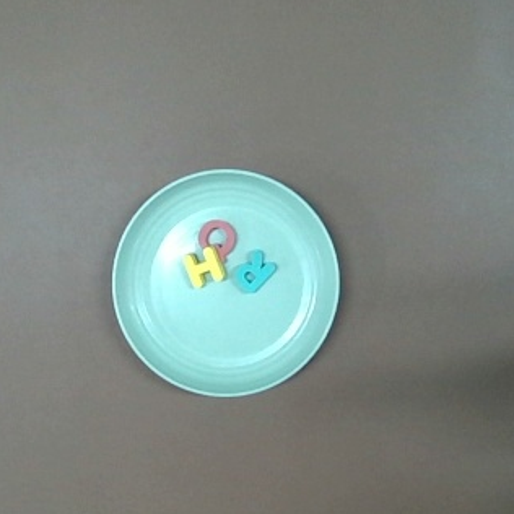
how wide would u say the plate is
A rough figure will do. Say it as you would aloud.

two hundred millimetres

